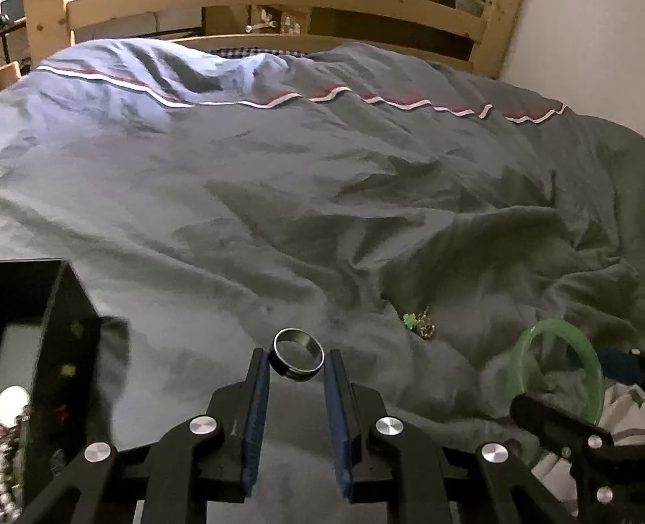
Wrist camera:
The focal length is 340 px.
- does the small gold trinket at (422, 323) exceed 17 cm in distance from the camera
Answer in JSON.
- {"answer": true}
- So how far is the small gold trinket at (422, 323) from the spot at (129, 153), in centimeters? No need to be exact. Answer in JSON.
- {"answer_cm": 32}
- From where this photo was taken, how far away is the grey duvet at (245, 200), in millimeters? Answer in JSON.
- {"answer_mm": 270}
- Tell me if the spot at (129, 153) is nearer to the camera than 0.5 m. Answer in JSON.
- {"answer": true}
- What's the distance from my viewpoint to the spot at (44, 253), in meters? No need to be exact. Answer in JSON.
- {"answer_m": 0.21}
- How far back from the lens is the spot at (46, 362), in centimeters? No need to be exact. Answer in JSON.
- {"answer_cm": 12}
